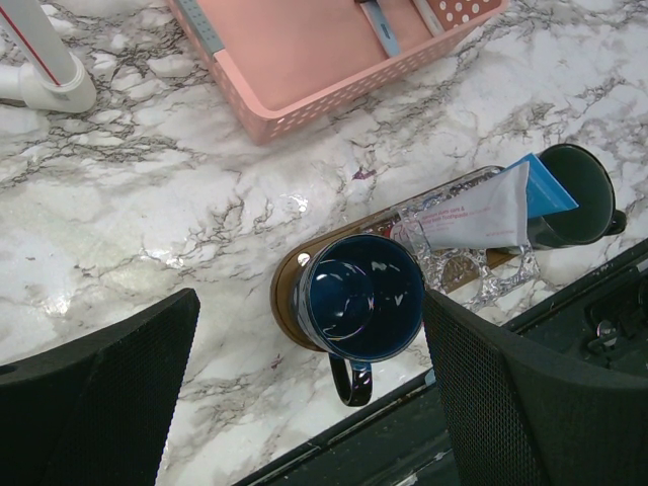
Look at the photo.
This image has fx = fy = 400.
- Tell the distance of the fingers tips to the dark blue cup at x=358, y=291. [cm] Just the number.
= 20.2
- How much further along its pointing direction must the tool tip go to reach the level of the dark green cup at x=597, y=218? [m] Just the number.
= 0.163
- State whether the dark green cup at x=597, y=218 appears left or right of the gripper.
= right
